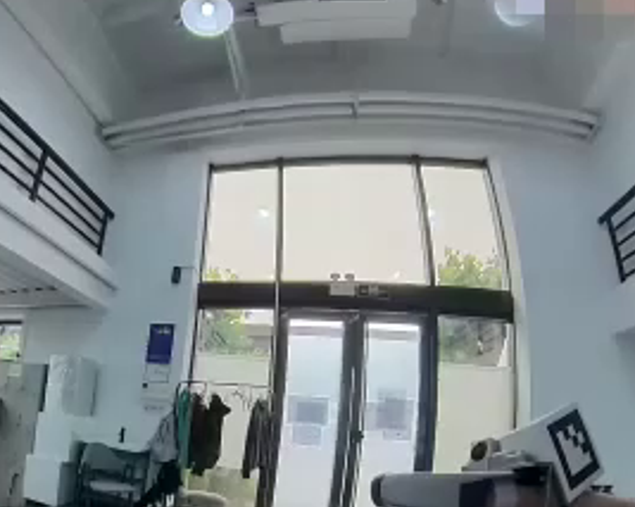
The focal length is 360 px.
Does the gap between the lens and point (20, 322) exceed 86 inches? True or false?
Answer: True
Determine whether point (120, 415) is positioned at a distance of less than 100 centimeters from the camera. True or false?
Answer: False
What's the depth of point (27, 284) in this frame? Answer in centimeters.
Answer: 346.5 centimeters
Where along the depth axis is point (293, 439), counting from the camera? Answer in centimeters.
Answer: 347.3 centimeters
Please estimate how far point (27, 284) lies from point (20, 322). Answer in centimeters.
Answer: 84.7 centimeters
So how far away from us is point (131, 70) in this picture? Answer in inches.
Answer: 179.6 inches
